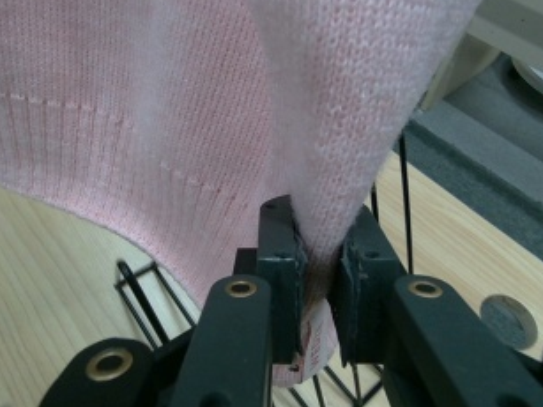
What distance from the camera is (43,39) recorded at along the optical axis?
136 mm

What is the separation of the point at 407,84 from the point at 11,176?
0.547ft

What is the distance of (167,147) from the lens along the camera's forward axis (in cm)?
14.6

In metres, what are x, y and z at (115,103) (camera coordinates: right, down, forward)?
(-0.063, -0.040, 0.155)

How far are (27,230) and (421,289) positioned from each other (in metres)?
0.366

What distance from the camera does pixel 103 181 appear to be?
170 mm

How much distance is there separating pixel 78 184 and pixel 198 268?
6.4 centimetres

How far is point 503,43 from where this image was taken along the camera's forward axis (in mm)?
1131

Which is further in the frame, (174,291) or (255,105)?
(174,291)

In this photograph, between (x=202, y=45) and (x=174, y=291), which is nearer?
(x=202, y=45)

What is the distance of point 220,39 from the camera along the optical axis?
10.9 centimetres

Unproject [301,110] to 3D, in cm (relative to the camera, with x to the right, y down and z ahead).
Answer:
(0.6, -2.0, 8.1)

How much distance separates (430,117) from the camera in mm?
1411

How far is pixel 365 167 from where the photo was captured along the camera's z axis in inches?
3.15

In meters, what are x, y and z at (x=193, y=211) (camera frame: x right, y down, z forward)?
(-0.032, 0.003, 0.160)

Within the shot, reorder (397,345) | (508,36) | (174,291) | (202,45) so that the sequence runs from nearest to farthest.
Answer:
(397,345) < (202,45) < (174,291) < (508,36)

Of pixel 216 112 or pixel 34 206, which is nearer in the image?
pixel 216 112

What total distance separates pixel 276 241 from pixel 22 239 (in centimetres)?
33.7

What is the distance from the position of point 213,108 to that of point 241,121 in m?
0.011

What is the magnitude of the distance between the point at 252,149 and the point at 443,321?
82 millimetres

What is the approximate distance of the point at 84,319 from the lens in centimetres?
30.1

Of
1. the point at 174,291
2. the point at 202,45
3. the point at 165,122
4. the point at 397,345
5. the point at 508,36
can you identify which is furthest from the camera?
the point at 508,36

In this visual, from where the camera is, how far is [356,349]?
80 mm
